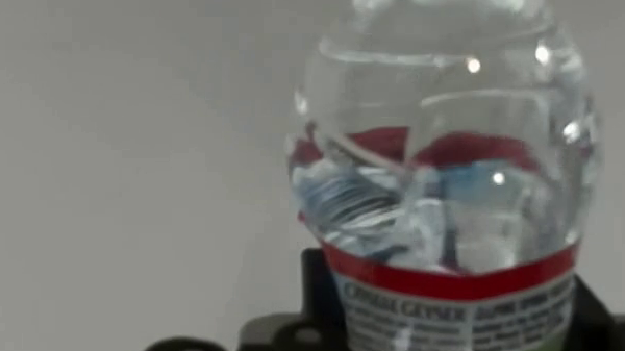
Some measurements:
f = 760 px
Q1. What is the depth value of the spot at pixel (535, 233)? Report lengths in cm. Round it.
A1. 13

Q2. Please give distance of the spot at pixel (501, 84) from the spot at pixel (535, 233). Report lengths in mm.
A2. 27

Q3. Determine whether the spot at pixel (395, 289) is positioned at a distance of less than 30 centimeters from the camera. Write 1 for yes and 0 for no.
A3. 1

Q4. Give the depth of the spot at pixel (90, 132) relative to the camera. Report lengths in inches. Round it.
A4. 8

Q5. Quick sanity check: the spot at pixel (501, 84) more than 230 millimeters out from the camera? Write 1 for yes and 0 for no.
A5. 0

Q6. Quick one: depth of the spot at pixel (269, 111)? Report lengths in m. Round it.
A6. 0.22

